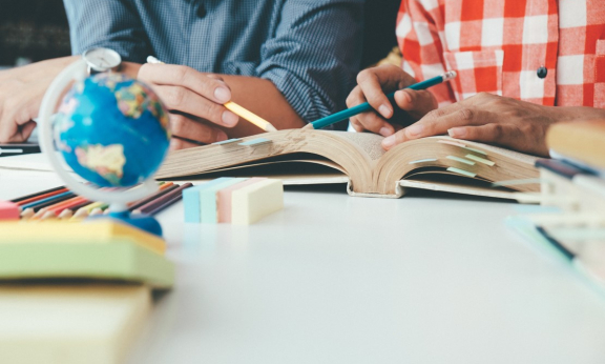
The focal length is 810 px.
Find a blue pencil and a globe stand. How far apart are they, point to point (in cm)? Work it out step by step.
Blue pencil: at (369, 107), depth ≈ 94.9 cm
Globe stand: at (69, 180), depth ≈ 55.4 cm
Offset across the image ≈ 25.2 cm
Depth offset = 94.9 - 55.4 = 39.5 cm
Distance = sqrt(offset across the image^2 + depth offset^2) = sqrt(25.2^2 + 39.5^2) = 46.9 cm
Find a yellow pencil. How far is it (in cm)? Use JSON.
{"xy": [235, 108], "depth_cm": 88.3}
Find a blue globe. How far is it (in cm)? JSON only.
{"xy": [112, 130], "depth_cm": 56.3}
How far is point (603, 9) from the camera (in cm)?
114.4
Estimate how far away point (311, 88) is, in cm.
118.0
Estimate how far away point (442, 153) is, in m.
0.749
